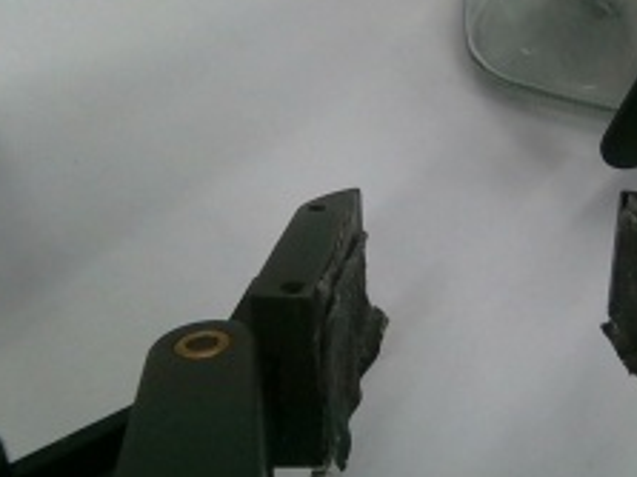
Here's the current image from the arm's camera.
The container at 544,18 is at a depth of 0.202 meters.
Pixel 452,227 is at a depth of 0.160 meters.
Pixel 475,95 is at a depth of 0.182 meters.
Pixel 558,261 is at a depth of 0.159 meters.
Pixel 315,358 is at a depth of 0.076 meters.
Pixel 387,178 is at a depth of 0.165 meters.
From the camera's viewpoint, the farther of pixel 395,367 and pixel 538,218 is pixel 538,218.
